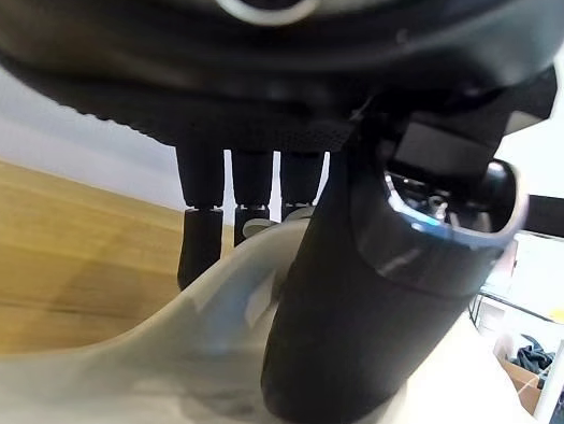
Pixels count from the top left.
depth of the spot at (x=280, y=316)
Answer: Around 7.4 centimetres
does the spot at (x=24, y=350) sit closer to the lens than the spot at (x=318, y=371) does
Answer: No
camera to the spot at (x=262, y=316) distance pls
Answer: Around 10.7 centimetres
The spot at (x=309, y=131) closer than 20 centimetres to the lens?
Answer: Yes
